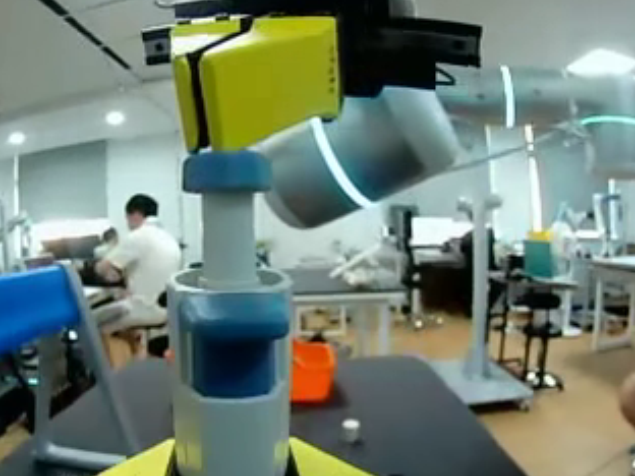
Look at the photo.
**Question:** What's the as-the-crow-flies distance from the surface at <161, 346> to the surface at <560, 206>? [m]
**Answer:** About 5.73 m.

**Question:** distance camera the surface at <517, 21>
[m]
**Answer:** About 2.92 m.

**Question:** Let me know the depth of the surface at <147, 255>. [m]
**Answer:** About 2.59 m.

